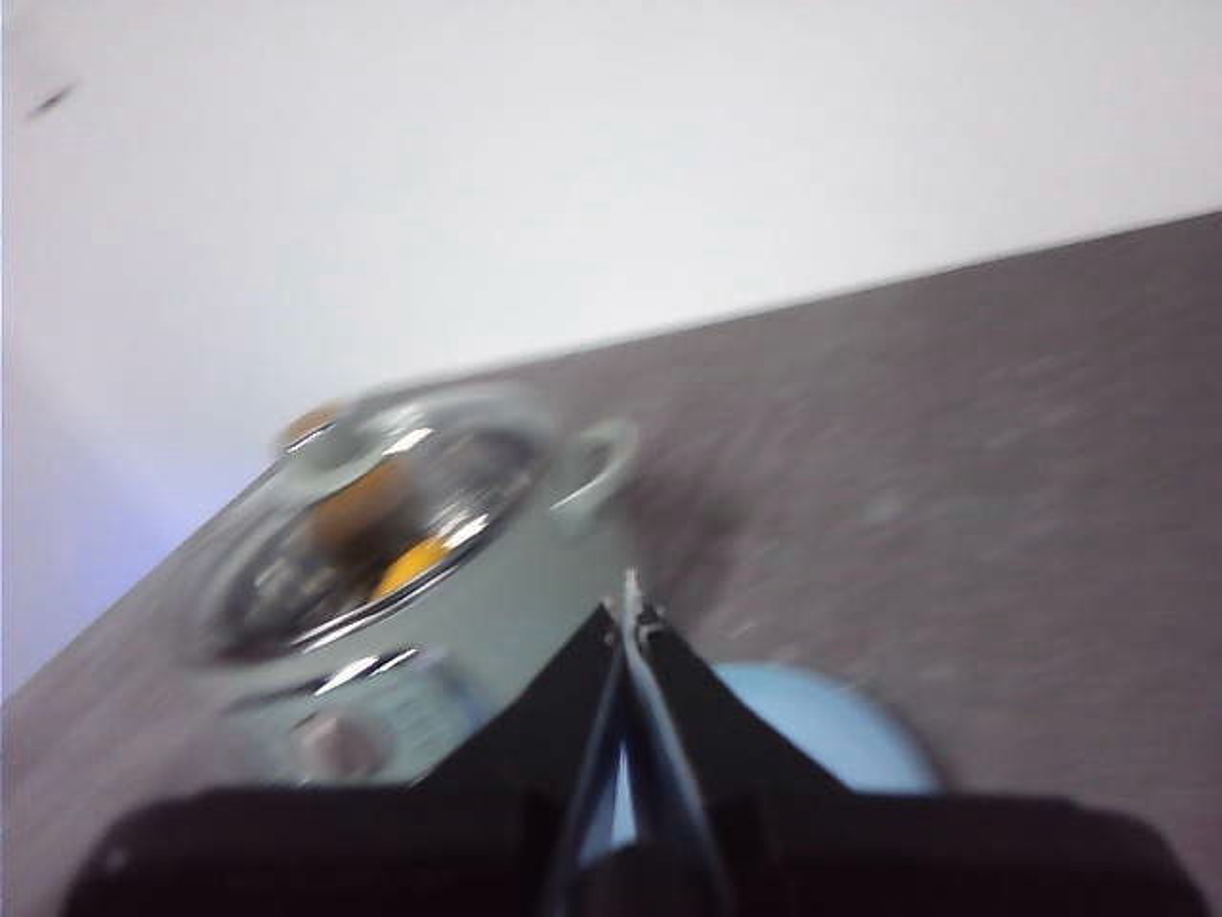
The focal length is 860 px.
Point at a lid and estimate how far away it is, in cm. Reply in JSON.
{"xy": [375, 505], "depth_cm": 56.8}
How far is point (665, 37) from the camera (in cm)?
71.9
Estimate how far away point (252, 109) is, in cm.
92.6
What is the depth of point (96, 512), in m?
1.44
